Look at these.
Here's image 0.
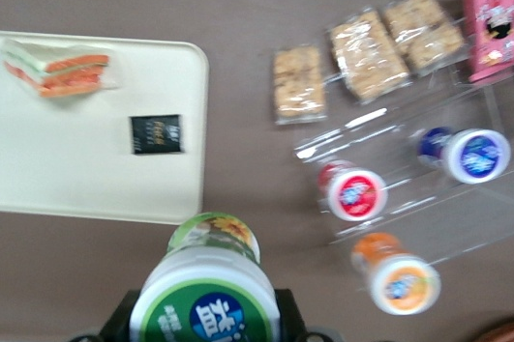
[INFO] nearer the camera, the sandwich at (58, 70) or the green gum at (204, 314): the green gum
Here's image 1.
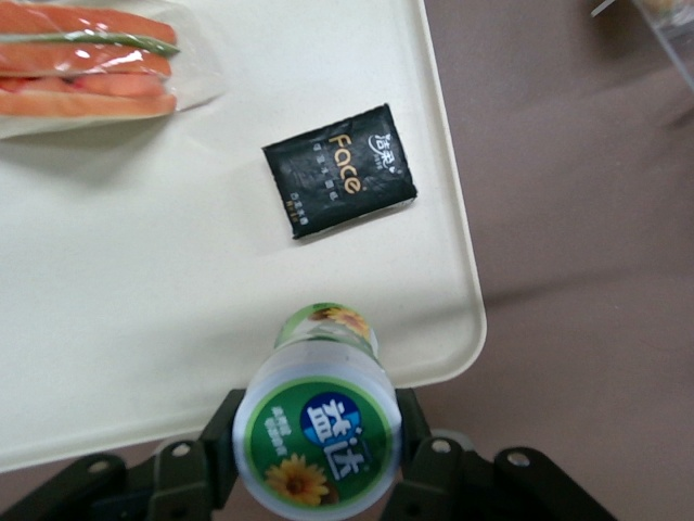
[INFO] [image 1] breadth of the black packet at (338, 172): 72 millimetres
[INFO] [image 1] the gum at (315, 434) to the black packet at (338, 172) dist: 142 millimetres
